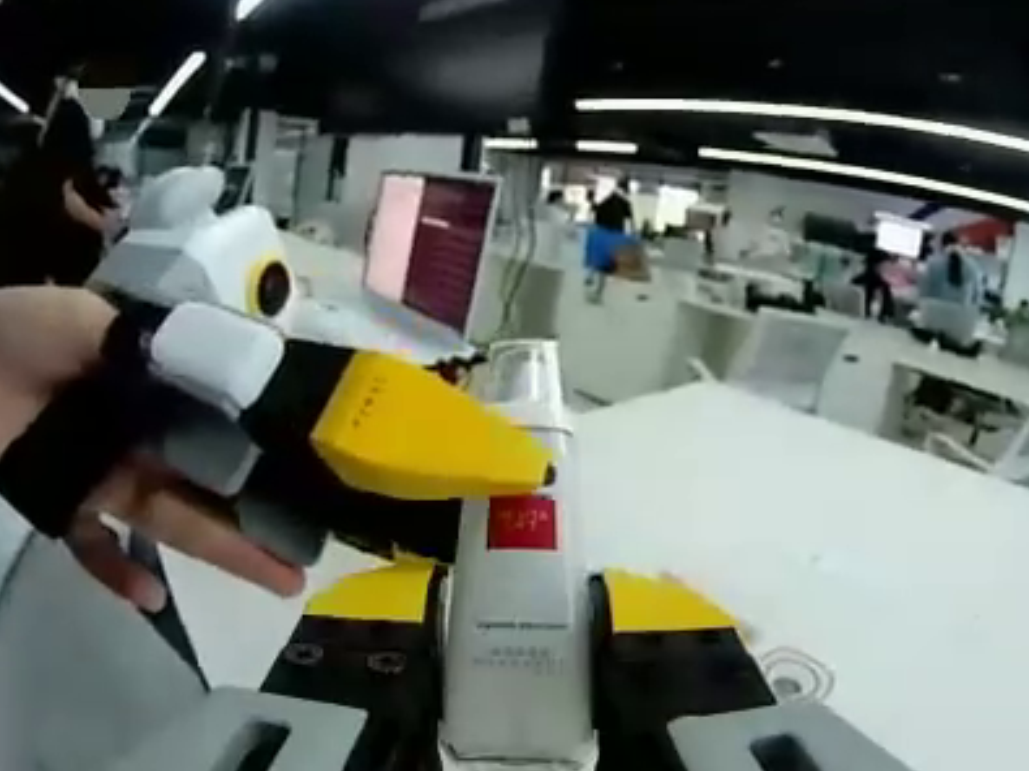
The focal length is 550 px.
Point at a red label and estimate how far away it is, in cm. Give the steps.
Position in the image: (522, 519)
Endpoints: (488, 522), (556, 522)
Apparent size = 556 − 488 = 68 px
True size ≈ 1.4 cm
Distance from the camera = focal length × true size ÷ apparent size = 550 × 1.4 ÷ 68 = 11.3 cm
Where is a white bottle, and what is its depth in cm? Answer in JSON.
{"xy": [517, 657], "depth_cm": 8.5}
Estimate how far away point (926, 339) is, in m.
2.555
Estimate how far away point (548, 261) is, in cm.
360.3
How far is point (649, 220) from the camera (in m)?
5.809
